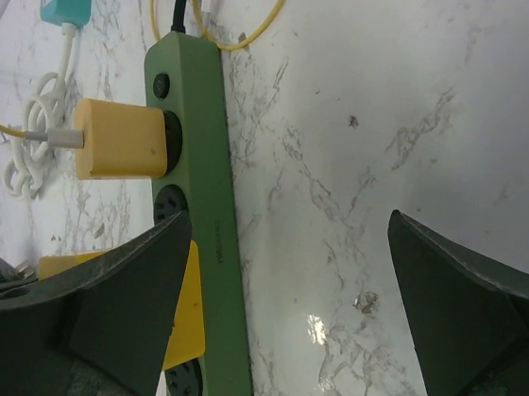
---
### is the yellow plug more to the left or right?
left

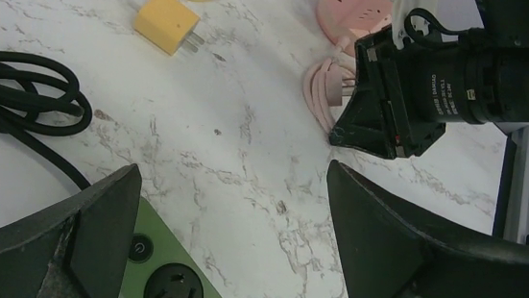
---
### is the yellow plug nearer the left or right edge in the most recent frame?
left

